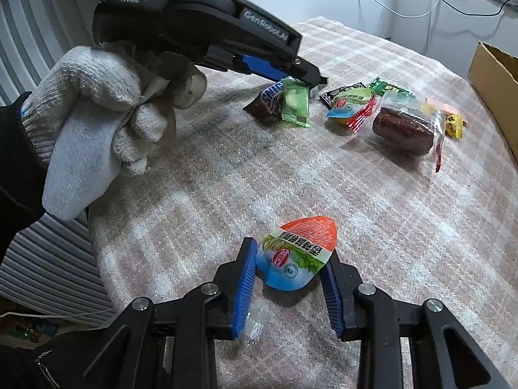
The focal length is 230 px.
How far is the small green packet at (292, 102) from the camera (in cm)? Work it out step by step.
True span ≈ 2.0 cm
Opposite edges: (283, 102), (308, 102)
Apparent span = 308 - 283 = 25 px
Distance from the camera = focal length * true span / apparent span = 230 * 2.0 / 25 = 18.4 cm
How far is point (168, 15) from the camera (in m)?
0.081
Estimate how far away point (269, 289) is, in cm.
11.6
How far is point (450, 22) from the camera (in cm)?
40.4
